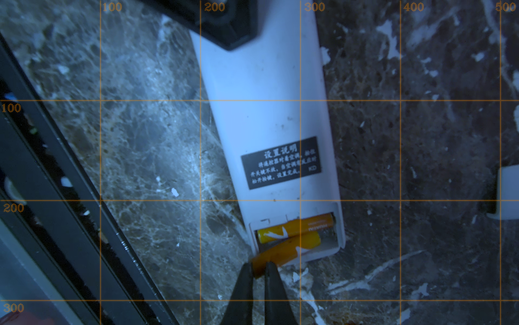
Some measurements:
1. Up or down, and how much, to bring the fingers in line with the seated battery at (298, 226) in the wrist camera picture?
up 1.9 cm
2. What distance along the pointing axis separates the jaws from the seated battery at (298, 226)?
1.1 cm
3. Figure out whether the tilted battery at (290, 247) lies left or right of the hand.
right
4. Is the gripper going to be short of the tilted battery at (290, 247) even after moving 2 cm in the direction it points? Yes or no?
no
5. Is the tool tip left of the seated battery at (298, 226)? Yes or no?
yes
